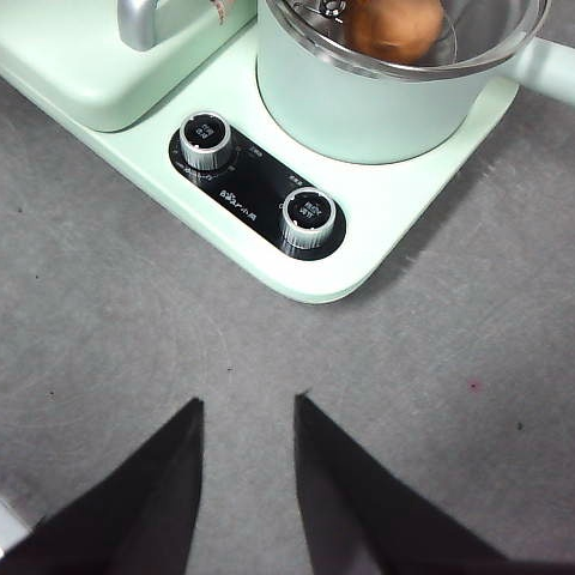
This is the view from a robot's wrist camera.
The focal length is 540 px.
what sideways move puts the gripper in line with the orange-brown potato at x=393, y=30? Answer in cm. No need to be exact. Number only. Count left as positive.
-8
Camera distance of the orange-brown potato at x=393, y=30? Answer in cm. No need to be exact. Number only.
31
